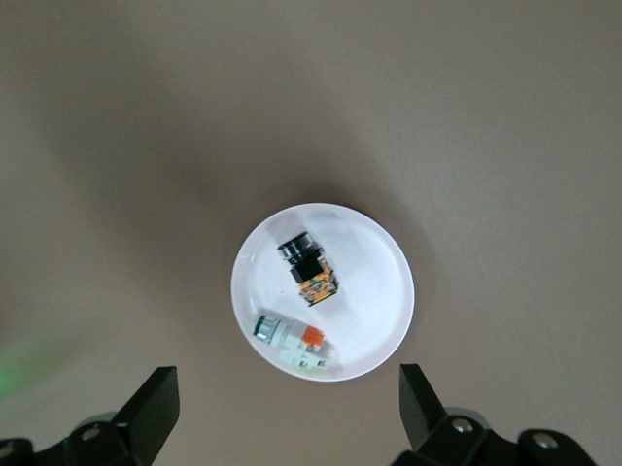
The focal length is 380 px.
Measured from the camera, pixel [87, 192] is 0.424 m away.
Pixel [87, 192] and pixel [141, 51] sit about 0.166 m from each other.
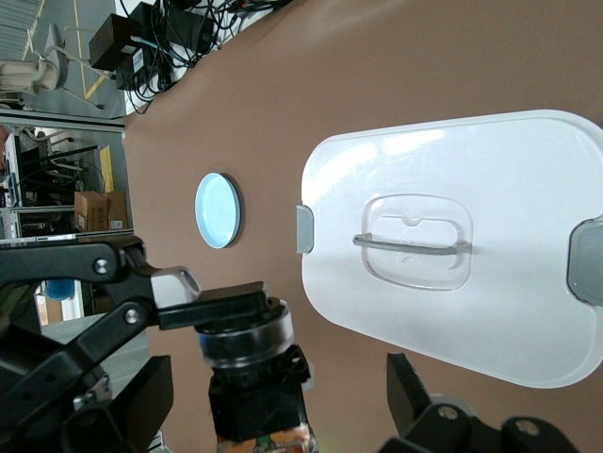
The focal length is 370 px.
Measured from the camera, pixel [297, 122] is 0.691 m away.
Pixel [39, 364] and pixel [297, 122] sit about 0.639 m from each other.
